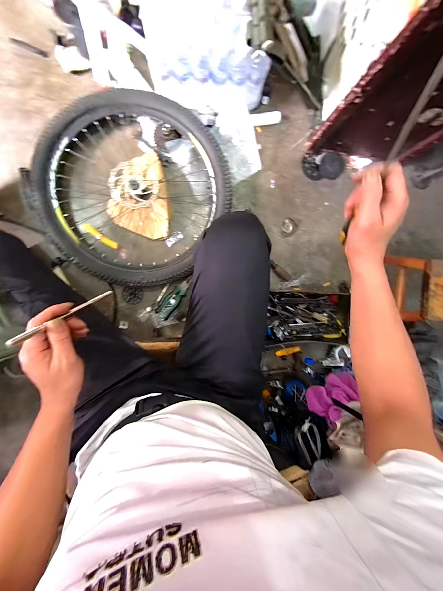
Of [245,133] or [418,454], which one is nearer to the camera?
[418,454]

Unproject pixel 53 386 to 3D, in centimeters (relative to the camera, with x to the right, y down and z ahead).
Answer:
(-23.0, 12.4, 29.1)

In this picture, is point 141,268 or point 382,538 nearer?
point 382,538

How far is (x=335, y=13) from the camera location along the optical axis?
74.4cm

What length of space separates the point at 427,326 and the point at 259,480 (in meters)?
1.062

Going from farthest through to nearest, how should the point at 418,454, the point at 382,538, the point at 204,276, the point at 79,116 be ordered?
the point at 79,116, the point at 204,276, the point at 418,454, the point at 382,538

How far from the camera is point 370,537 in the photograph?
0.177 meters

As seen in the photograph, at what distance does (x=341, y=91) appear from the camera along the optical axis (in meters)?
0.764

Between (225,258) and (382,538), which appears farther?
(225,258)

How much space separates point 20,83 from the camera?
2.366ft

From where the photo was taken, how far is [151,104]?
0.739m

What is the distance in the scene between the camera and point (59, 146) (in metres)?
0.706

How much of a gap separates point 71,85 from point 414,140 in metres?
1.263

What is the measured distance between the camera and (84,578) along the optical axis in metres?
0.163

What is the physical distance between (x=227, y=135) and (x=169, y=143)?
0.227 meters

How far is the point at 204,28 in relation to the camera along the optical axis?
60.8 cm

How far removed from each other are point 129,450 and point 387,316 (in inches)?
16.46

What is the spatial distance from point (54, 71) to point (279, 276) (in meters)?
1.096

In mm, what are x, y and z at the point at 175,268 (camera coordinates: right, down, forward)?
(-165, -95, 755)

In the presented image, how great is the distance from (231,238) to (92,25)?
96.3cm

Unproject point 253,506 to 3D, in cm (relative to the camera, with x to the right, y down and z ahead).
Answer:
(3.1, 20.6, 20.7)

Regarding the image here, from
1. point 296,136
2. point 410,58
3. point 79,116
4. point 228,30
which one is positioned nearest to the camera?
point 410,58

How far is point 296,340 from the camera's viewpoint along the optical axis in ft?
2.904
